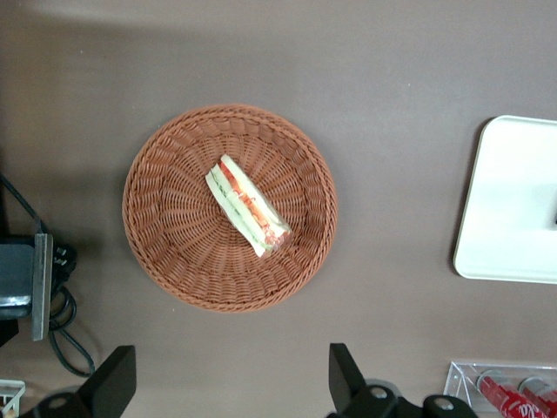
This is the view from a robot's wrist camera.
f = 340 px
From the look of it, the basket at [174, 219] is 19.8 in from the camera.
From the camera's viewpoint, the closer of pixel [231, 65] and the tray at [513, 209] is pixel [231, 65].
The photo places pixel [440, 195] at a depth of 21.2 in.
Comparing pixel [509, 178] and pixel [179, 28], the more distant object is pixel [509, 178].
From the viewpoint of this photo, pixel [95, 222] is 19.9 in away.
